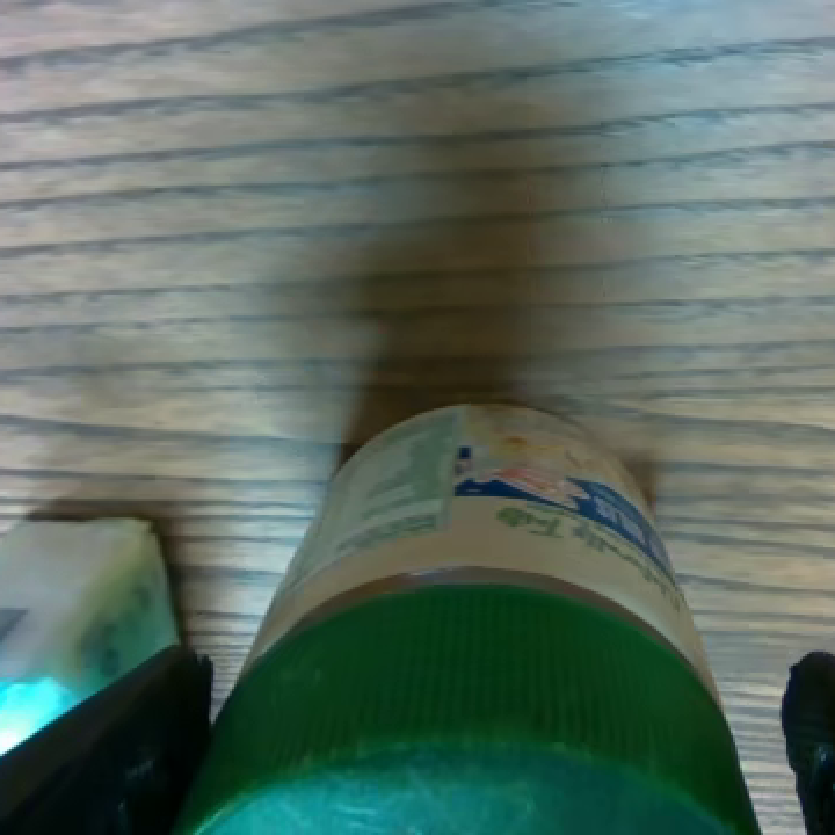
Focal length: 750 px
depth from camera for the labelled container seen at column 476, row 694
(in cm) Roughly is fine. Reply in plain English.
The picture puts the labelled container seen at column 476, row 694 at a depth of 7 cm.
